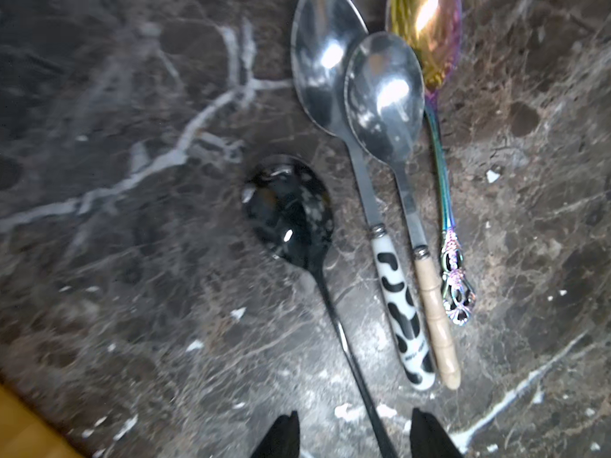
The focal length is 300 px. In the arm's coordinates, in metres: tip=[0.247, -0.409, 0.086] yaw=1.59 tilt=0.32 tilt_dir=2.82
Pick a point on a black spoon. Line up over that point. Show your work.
Black spoon: at (285, 195)
Where the gripper would land: (336, 332)
Error right in the image ≈ -0.023 m
Error up in the image ≈ 0.068 m
Image right, in the arm's axes = (cos(yaw), sin(yaw)) = (cos(1.59), sin(1.59)) = (-0.019, 1.000)
Image up, in the arm's axes = (-sin(yaw), cos(yaw)) = (-1.000, -0.019)
Move = error right × image right + error up × image up = -0.023 × (-0.019, 1.000) + 0.068 × (-1.000, -0.019) = (-0.068, -0.024) m
New position = tip + move = (0.247, -0.409) + (-0.068, -0.024) = (0.179, -0.433) m
Length of the move = √((-0.068)² + (-0.024)²) = 0.072 m
Lined up to begin with (within 0.02 m)? 0.072 ≥ 0.02, so no
